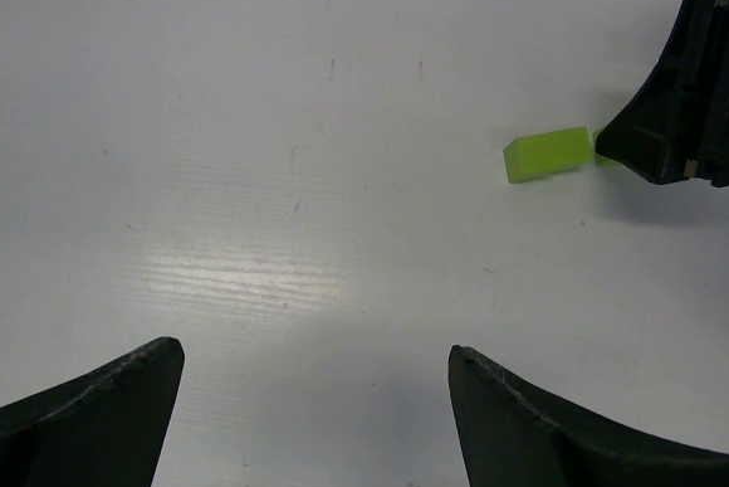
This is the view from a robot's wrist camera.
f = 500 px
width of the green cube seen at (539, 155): 2.7 cm
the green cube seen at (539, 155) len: 5.7 cm
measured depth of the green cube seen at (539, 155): 33.1 cm
